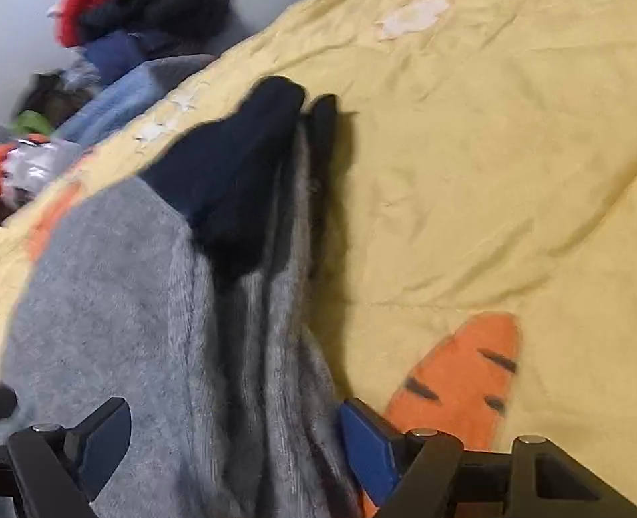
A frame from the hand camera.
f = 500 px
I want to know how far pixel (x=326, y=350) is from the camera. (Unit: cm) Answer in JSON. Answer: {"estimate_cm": 18.0}
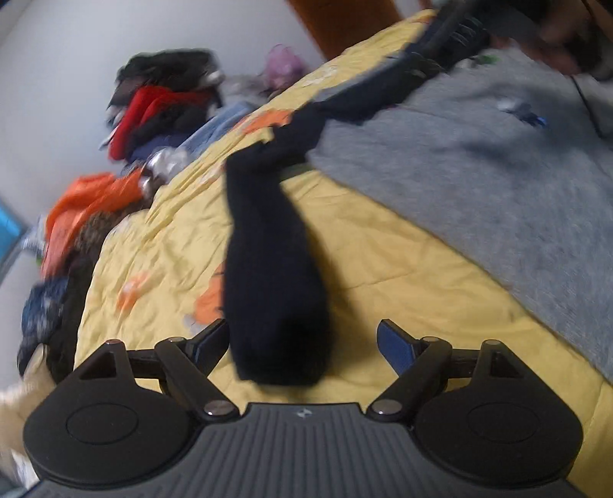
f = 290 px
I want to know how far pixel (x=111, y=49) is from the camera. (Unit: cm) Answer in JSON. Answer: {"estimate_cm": 142.6}
